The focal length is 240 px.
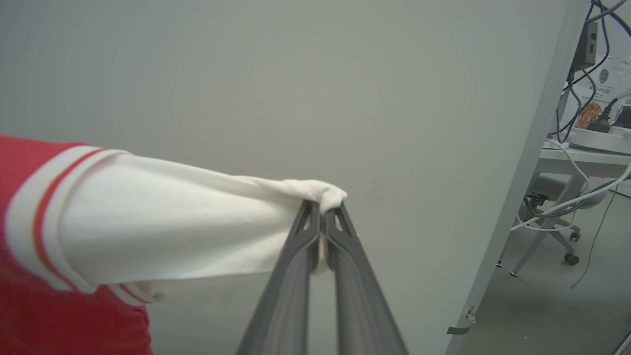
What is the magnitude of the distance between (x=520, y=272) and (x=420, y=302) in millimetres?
1263

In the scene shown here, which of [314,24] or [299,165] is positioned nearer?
[314,24]

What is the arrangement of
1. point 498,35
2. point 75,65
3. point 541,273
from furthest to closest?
point 541,273
point 75,65
point 498,35

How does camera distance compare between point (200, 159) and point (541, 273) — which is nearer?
point (200, 159)

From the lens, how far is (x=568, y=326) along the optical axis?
3.197 feet

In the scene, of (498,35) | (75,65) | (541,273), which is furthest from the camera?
(541,273)

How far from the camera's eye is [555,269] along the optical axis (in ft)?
4.365

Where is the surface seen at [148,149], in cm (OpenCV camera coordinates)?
(-28.3, -4.6, 40.4)

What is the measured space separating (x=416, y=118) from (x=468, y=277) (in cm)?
32.4

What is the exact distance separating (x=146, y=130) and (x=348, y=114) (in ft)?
1.085

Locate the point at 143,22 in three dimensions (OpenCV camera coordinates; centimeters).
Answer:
(-24.4, -21.9, 33.1)

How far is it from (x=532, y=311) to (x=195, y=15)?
159.8 centimetres

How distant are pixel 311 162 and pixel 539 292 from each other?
1498 mm

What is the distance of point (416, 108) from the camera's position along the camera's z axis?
0.358 m

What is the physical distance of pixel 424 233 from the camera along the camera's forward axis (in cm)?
42.4

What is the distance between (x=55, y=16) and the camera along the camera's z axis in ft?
1.076

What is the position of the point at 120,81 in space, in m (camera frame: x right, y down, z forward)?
(-0.304, -0.149, 0.366)

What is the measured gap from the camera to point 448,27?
0.320 m

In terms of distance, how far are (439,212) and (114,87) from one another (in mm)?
568

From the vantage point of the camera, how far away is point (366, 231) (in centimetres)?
43.0

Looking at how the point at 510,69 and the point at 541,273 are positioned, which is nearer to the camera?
the point at 510,69

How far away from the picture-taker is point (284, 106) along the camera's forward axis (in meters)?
0.368

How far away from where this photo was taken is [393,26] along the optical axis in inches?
12.74
